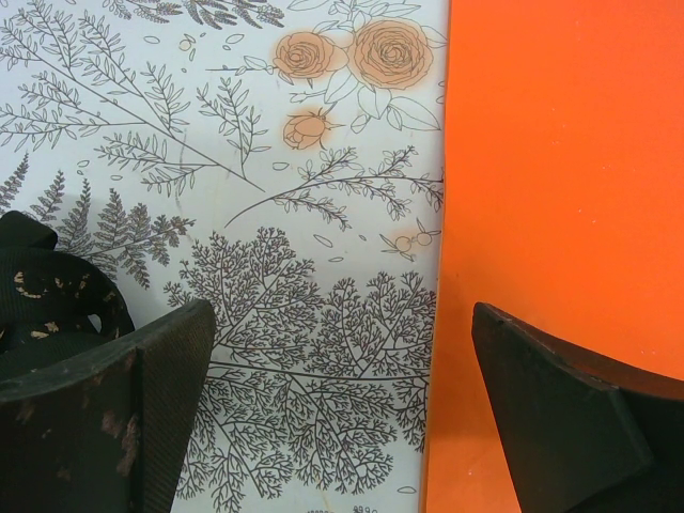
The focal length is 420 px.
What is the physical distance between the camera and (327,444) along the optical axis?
0.156m

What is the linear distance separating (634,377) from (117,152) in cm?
20.0

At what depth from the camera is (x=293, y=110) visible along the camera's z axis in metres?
0.190

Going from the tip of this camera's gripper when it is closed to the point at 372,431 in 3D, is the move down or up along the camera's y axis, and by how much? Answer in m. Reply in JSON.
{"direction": "down", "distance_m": 0.047}

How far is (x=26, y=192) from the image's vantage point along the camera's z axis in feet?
0.593

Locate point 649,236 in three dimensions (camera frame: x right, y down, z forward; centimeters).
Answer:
(13.0, -0.9, 17.3)

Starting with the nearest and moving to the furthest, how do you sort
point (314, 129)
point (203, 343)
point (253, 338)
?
point (203, 343) → point (253, 338) → point (314, 129)

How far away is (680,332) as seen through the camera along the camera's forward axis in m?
0.164

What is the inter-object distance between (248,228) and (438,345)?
91 mm

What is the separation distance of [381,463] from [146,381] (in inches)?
3.73

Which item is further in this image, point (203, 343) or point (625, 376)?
point (203, 343)

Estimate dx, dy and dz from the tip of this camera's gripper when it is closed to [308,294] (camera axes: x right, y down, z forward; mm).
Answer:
(-13, -4, 21)

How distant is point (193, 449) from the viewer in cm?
15.6

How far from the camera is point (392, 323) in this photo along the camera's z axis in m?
0.167

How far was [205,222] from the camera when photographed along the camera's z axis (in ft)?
0.581

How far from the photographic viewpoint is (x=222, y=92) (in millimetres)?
192

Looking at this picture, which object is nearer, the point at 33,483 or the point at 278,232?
the point at 33,483

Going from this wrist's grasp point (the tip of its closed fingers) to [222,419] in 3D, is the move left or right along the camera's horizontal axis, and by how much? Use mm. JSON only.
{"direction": "left", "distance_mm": 45}

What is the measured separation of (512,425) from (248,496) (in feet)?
0.324

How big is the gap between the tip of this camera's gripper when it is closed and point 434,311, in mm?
42

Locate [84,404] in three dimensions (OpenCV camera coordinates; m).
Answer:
(-0.047, 0.027, 0.077)

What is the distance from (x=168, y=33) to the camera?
0.656ft

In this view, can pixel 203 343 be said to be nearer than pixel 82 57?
Yes

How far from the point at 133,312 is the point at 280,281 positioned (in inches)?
2.39

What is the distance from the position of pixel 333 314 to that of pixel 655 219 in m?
0.142

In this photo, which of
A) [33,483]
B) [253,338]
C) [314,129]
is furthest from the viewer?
[314,129]

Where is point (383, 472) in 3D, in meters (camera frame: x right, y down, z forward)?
(0.017, 0.080, 0.154)
